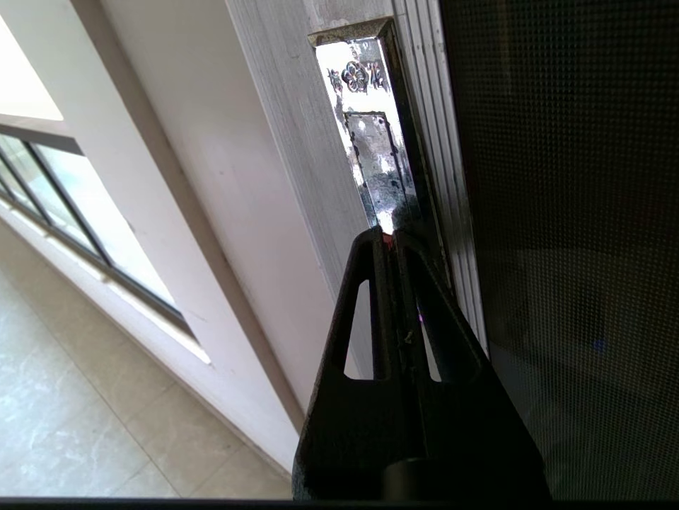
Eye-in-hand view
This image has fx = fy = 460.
(1) Let me know the depth of point (229, 361). In metres, please. Number only.
Solution: 1.19
(2) Let me know the depth of point (48, 120). In metres, please. Number only.
Solution: 1.47
(3) Let me know the depth of point (179, 402). In metres, please. Number only.
Solution: 2.03
